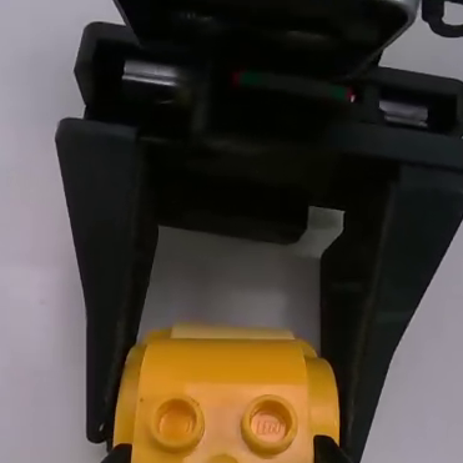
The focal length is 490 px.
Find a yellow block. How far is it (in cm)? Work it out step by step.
Position in the image: (222, 411)
Endpoints: (132, 456), (312, 456)
Size in pixels = 312 - 132 = 180 px
True size ≈ 3.1 cm
Distance = focal length × true size / size in pixels = 490 × 3.1 / 180 = 8.4 cm
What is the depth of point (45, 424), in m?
0.144
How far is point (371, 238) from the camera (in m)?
0.120
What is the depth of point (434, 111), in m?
0.126
